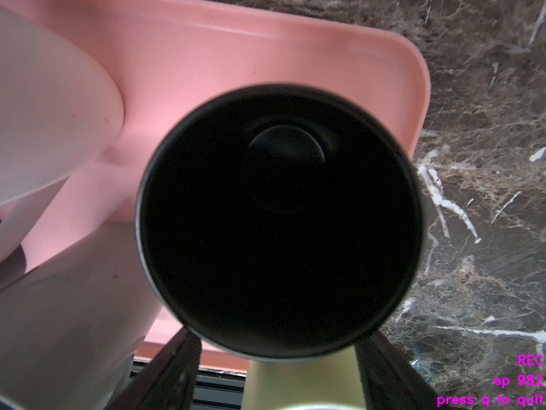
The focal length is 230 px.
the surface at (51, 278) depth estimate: 129mm
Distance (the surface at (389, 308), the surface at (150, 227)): 82mm
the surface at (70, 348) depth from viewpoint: 109mm
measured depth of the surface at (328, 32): 128mm
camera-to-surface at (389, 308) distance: 78mm
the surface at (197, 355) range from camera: 94mm
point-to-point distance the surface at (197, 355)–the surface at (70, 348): 64mm
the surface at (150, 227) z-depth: 75mm
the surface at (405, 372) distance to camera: 66mm
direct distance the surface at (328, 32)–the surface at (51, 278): 197mm
